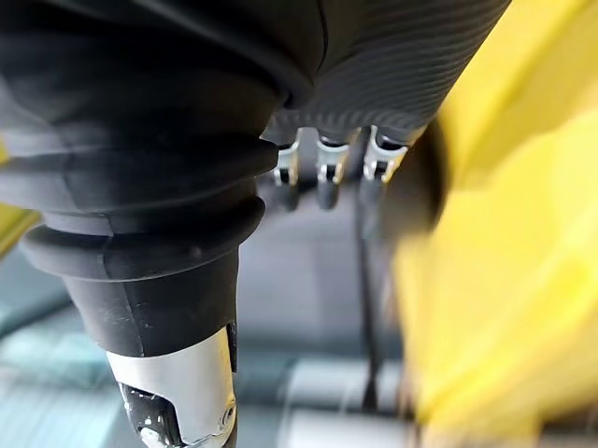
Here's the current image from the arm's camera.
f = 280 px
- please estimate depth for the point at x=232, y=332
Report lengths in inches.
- 3.6 in
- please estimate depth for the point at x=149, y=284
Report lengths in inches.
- 2.6 in
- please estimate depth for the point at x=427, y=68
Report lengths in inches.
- 2.6 in
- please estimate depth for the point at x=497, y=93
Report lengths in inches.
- 7.2 in
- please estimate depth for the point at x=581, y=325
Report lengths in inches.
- 7.0 in
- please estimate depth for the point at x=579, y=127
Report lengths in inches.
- 5.8 in
